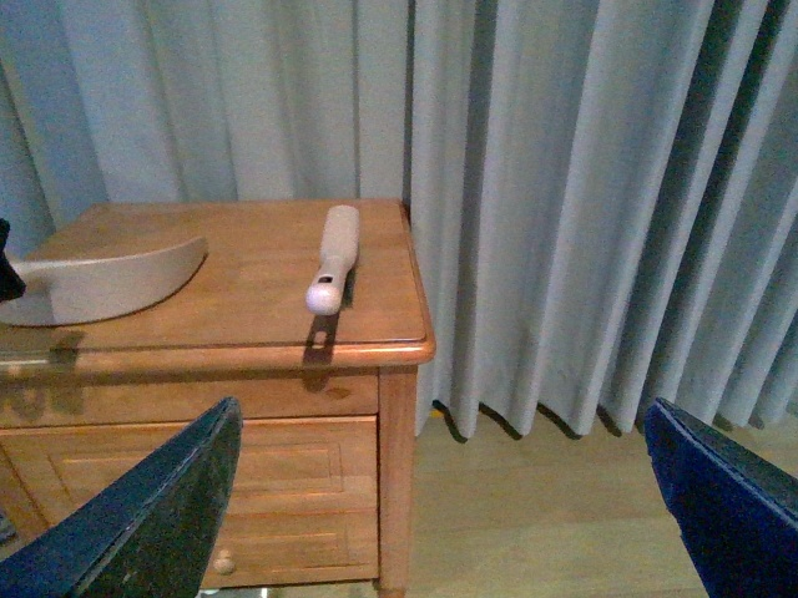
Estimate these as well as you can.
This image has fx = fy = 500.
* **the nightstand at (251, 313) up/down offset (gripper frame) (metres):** down by 0.188
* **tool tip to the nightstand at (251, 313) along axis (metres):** 0.351
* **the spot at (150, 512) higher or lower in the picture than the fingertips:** lower
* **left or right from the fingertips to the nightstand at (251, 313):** left
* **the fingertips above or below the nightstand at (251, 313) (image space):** below
